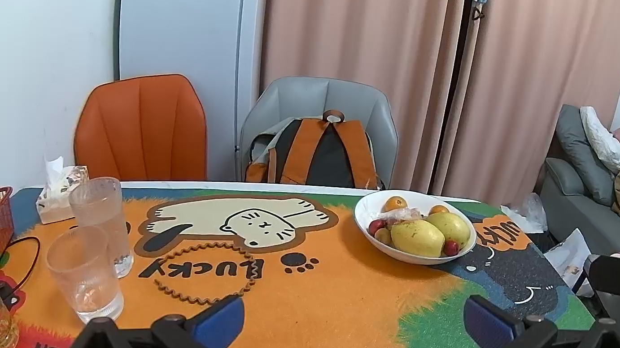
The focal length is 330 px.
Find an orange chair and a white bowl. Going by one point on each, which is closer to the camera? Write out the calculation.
Orange chair: at (141, 128), depth ≈ 93.9 cm
White bowl: at (425, 259), depth ≈ 46.0 cm
Depths: 46.0 < 93.9
Closer: white bowl
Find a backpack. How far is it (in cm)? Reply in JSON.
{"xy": [314, 153], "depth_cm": 88.6}
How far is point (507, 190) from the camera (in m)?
2.07
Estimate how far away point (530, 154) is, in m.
1.94
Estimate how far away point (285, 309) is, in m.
0.39
